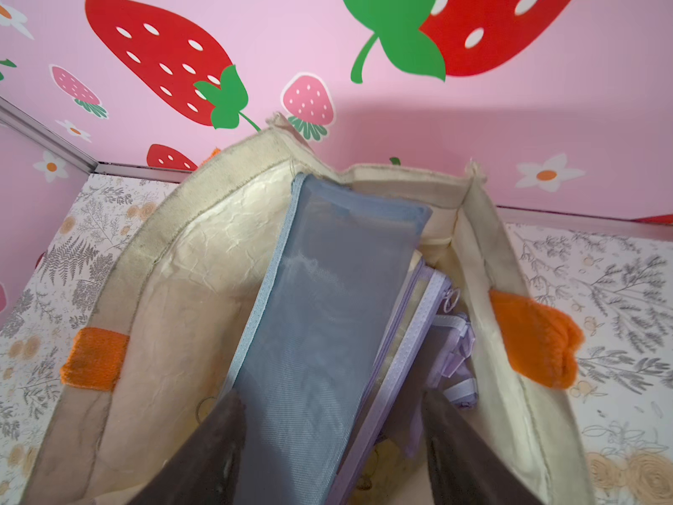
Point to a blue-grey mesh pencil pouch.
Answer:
(324, 306)

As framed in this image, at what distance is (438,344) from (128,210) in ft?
2.048

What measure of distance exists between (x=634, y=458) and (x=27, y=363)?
33.66 inches

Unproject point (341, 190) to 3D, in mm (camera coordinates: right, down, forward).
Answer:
(3, -34, 168)

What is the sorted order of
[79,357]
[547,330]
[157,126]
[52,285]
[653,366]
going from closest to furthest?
[547,330] < [79,357] < [653,366] < [157,126] < [52,285]

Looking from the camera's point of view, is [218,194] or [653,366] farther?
[653,366]

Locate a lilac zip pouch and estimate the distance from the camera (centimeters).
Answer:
(425,314), 23.1 centimeters

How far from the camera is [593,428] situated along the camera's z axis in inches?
11.24

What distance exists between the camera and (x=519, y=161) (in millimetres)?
321

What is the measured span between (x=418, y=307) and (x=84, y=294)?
60.7 cm

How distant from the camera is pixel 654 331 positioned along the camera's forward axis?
299mm

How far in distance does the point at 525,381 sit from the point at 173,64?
1.466ft

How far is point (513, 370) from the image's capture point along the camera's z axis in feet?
0.486

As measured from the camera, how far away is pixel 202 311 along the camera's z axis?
275 millimetres

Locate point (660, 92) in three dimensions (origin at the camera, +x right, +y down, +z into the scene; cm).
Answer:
(25.3, -11.6, 22.4)

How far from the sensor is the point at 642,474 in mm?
267

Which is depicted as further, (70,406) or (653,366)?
(653,366)

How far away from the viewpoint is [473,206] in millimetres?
156

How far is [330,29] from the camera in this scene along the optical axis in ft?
0.816
